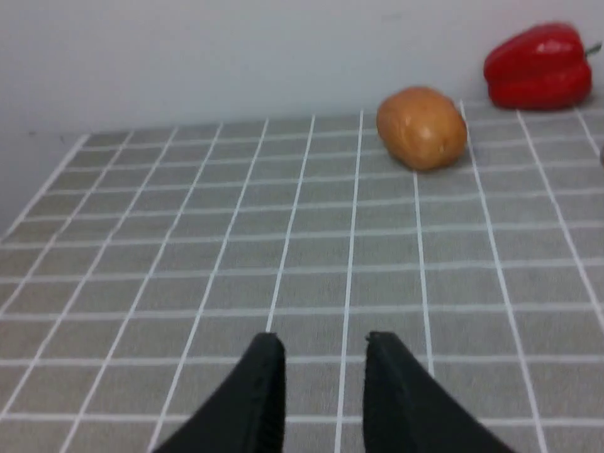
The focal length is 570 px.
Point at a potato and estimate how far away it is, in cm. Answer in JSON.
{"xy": [421, 128], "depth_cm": 42.1}
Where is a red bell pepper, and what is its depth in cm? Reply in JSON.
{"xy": [540, 67], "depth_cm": 47.4}
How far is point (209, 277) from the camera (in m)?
0.376
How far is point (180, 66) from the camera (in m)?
0.546
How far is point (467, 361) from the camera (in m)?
0.299
